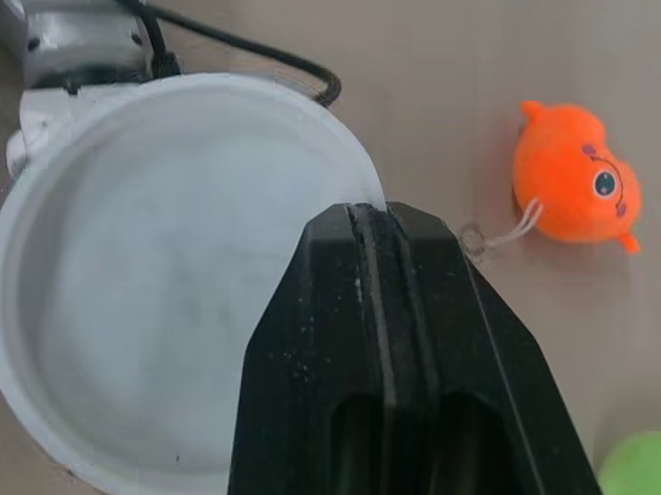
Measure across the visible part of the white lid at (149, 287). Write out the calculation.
Real size ≈ 7.0 cm
Edge pixels: (57, 459), (261, 81)
Apparent size = √((261 - 57)² + (459 - 81)²) = 430 px
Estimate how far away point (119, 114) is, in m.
0.098
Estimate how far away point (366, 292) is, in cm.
6.7
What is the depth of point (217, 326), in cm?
10.5
